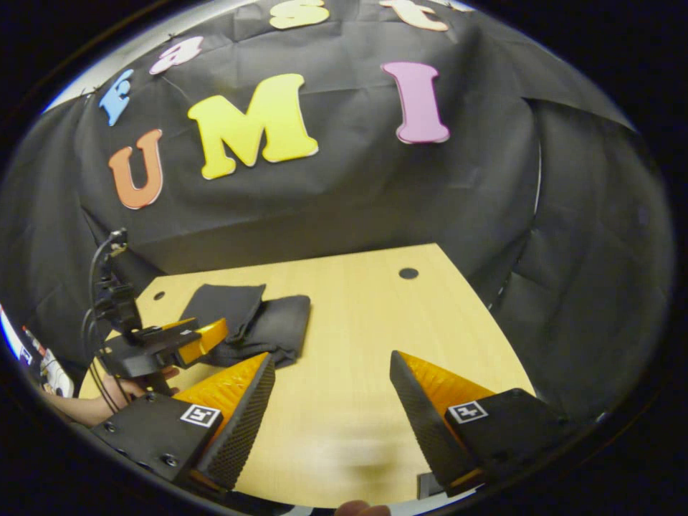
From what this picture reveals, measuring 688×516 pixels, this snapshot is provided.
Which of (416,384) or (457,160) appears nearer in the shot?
(416,384)

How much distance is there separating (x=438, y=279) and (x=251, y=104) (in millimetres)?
715

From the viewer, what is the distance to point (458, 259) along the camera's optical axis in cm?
74.5

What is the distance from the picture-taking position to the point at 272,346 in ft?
1.307

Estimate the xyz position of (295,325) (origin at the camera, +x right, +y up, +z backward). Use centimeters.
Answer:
(-9.8, -15.7, -44.6)

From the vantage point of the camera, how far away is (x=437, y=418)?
0.070 m

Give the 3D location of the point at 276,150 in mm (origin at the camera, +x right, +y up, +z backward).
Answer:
(-169, 314, -516)

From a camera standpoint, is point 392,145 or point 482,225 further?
point 482,225

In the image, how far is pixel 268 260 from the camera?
0.730 metres

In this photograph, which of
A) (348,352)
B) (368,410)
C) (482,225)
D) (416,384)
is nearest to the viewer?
(416,384)

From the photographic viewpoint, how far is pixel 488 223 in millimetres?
662

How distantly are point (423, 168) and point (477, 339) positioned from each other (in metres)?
0.506

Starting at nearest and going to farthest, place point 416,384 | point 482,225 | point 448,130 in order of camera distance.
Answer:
point 416,384
point 448,130
point 482,225

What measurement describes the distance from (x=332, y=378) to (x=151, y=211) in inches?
31.17

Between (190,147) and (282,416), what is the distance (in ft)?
2.557

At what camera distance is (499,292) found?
32.92 inches

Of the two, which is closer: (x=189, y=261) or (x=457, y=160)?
(x=457, y=160)

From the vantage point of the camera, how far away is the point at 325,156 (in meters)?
0.529

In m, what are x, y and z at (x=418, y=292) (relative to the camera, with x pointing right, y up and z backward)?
(0.177, -0.091, -0.523)

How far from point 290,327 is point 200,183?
52.5 cm

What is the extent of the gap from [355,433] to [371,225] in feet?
1.950

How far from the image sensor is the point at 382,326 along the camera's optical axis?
449 mm

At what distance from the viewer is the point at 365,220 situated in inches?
26.12
